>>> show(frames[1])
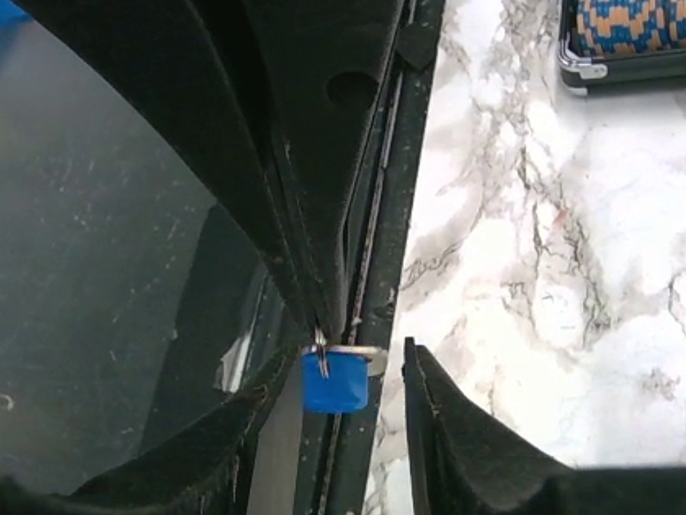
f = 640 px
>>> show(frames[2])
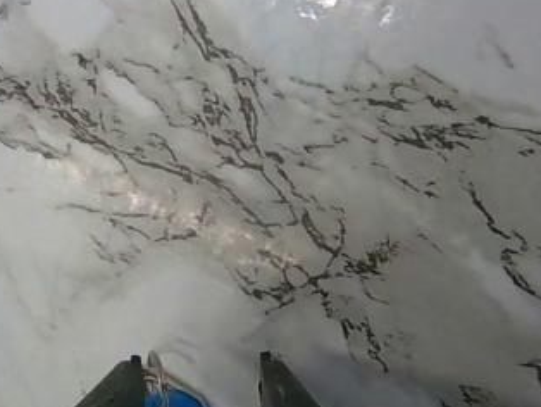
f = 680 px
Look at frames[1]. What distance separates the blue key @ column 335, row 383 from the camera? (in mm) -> The blue key @ column 335, row 383 sits 169 mm from the camera.
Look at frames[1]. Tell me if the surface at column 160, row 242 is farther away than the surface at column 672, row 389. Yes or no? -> yes
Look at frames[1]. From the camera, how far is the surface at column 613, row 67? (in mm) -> Relative to the camera, the surface at column 613, row 67 sits at a depth of 350 mm.
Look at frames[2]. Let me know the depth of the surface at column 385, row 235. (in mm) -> The range from the camera to the surface at column 385, row 235 is 145 mm.
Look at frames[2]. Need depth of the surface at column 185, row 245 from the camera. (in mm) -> The camera sees the surface at column 185, row 245 at a depth of 164 mm.
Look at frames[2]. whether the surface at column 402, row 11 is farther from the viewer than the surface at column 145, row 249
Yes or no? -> no
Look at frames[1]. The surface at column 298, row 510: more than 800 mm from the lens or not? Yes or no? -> no
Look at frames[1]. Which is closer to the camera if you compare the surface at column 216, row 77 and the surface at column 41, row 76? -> Between the surface at column 216, row 77 and the surface at column 41, row 76, the one closer to the camera is the surface at column 216, row 77.
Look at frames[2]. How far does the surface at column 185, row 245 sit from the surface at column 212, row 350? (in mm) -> The vector from the surface at column 212, row 350 to the surface at column 185, row 245 has a length of 27 mm.
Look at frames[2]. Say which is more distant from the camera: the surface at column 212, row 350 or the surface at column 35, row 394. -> Of the surface at column 212, row 350 and the surface at column 35, row 394, the one with the larger depth is the surface at column 35, row 394.
